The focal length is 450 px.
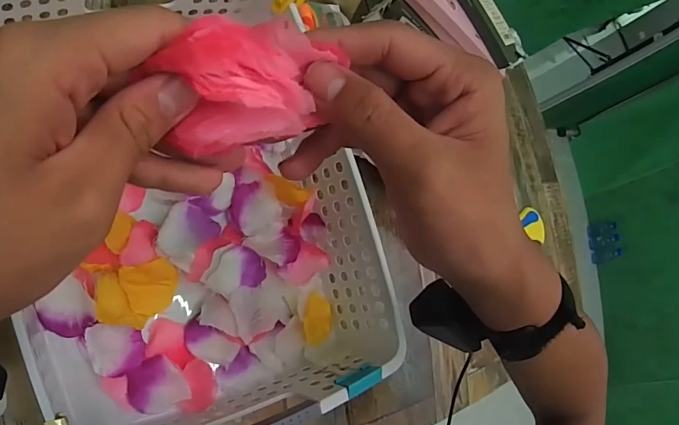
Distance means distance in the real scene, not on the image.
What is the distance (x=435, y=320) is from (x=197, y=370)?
177mm

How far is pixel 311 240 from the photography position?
388 millimetres

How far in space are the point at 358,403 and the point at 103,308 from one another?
9.72 inches

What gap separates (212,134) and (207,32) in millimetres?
35

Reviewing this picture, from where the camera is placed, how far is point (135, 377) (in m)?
0.283

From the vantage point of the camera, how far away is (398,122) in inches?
6.30

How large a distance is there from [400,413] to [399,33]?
0.380m

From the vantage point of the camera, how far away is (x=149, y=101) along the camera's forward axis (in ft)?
0.422

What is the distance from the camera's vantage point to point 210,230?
33.2 centimetres

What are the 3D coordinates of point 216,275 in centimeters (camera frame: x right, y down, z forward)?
(-9.1, 4.8, 32.2)

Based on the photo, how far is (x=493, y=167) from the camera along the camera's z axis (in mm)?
175

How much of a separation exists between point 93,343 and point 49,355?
35 mm

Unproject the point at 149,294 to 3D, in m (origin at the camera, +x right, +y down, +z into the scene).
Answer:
(-0.137, 0.062, 0.303)

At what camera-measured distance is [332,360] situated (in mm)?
353

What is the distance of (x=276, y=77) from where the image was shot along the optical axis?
0.144m

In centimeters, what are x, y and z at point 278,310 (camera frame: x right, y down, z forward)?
(-4.8, 8.0, 35.9)

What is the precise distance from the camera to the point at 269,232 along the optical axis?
362 millimetres
